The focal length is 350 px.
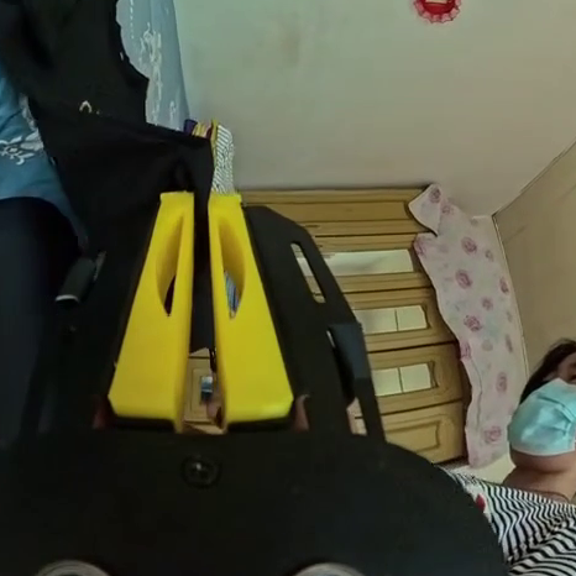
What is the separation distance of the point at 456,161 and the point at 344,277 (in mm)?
1133

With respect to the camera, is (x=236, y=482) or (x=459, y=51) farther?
(x=459, y=51)

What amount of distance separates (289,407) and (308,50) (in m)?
1.56

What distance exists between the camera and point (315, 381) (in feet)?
0.25

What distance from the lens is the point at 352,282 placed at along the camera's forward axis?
220.9cm

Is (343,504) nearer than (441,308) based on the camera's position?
Yes

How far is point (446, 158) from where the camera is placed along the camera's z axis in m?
2.18

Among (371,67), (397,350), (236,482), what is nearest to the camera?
(236,482)

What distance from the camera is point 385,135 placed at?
6.191 ft

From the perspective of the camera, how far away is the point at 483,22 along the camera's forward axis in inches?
45.64

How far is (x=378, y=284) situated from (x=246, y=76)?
4.842 feet

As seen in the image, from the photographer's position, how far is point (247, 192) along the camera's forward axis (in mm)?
2273

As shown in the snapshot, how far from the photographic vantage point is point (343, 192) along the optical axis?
7.760ft

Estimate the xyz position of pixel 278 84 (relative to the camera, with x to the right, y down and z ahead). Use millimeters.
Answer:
(-8, -928, 1432)

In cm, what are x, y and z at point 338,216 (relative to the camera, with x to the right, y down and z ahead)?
(34.3, -46.0, 230.6)

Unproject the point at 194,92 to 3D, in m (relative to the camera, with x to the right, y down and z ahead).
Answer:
(-0.409, -0.906, 1.396)

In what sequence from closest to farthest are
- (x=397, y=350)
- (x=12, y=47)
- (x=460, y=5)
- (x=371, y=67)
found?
(x=12, y=47), (x=460, y=5), (x=371, y=67), (x=397, y=350)

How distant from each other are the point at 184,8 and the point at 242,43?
0.964 feet

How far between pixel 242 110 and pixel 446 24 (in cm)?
106.9

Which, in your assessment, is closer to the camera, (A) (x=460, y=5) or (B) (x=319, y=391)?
(B) (x=319, y=391)

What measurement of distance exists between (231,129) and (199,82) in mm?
378

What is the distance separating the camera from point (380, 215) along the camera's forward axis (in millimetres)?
2346

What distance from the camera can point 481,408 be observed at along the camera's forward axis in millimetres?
1939
